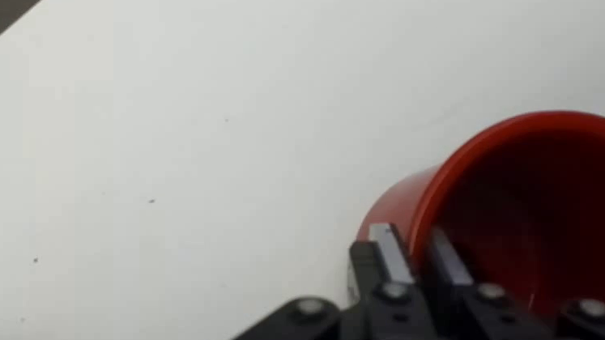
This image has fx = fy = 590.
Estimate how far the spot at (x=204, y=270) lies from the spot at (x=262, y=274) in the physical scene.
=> 23 mm
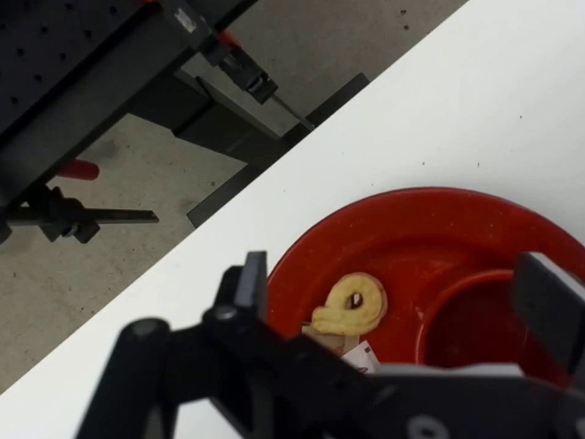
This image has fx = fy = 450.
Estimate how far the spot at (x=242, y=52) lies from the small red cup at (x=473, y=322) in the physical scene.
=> 271 mm
